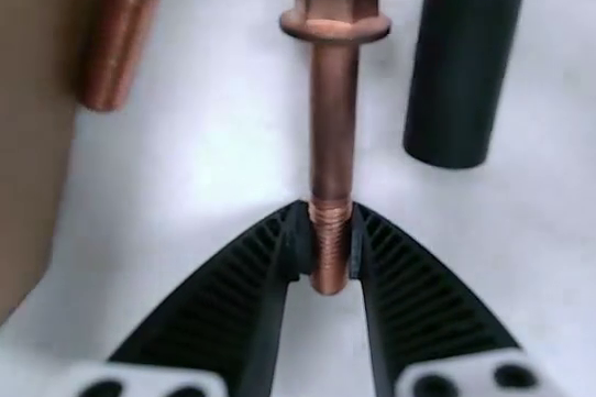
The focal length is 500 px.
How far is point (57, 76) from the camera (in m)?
0.098
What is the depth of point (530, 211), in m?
0.123
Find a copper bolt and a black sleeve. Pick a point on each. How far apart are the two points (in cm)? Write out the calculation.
Copper bolt: at (333, 105), depth ≈ 9.9 cm
Black sleeve: at (461, 73), depth ≈ 9.1 cm
Gap in the image plane ≈ 2.4 cm
Depth gap = 9.9 - 9.1 = 0.8 cm
Distance = √(gap in the image plane² + depth gap²) = √(2.4² + 0.8²) = 2.5 cm
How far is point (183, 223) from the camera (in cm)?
12.3
